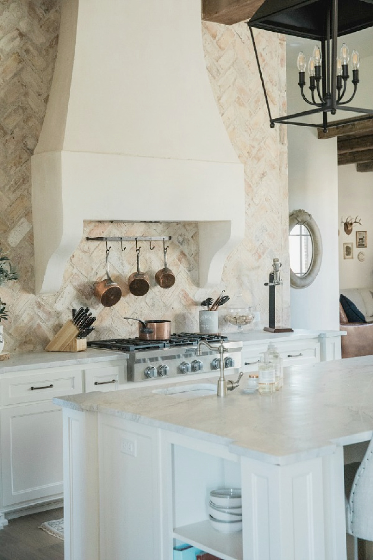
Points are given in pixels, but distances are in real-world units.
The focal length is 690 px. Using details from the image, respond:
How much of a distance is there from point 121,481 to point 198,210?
9.57 ft

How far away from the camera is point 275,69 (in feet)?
21.2

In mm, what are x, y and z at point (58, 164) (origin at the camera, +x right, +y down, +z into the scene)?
(-854, -765, 4602)

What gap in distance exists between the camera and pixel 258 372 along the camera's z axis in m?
3.20

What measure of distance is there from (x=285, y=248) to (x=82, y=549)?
417 cm

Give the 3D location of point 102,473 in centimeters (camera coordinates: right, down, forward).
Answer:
(-35, 80, 287)

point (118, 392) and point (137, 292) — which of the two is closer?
point (118, 392)

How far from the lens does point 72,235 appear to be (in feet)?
15.4

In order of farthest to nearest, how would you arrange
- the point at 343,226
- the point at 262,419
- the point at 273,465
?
the point at 343,226
the point at 262,419
the point at 273,465

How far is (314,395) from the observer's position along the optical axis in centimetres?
300

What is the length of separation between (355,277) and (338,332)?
6466 mm

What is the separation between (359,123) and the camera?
9.09 m

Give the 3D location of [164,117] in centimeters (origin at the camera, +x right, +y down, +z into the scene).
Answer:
(-16, -120, 512)

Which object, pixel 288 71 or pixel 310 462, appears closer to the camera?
pixel 310 462

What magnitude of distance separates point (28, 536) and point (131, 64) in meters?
3.22

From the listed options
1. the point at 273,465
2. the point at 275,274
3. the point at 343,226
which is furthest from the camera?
the point at 343,226

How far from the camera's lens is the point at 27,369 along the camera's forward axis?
169 inches

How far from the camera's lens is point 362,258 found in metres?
12.5

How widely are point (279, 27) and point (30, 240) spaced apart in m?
2.70

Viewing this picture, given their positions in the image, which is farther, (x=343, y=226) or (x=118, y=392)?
(x=343, y=226)

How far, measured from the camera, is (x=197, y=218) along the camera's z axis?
17.5 feet

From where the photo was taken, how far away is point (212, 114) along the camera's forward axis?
540 centimetres

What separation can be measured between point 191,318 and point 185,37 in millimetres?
2275
